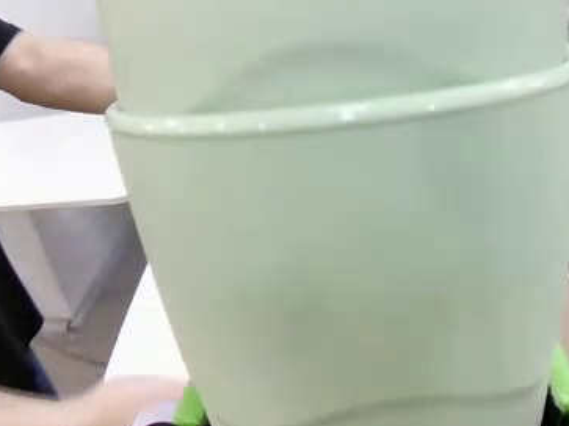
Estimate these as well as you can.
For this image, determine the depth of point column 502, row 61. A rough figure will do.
6 centimeters

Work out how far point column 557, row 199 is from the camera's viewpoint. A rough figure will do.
7 centimeters

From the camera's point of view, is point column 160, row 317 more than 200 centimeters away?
no

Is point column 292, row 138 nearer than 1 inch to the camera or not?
no

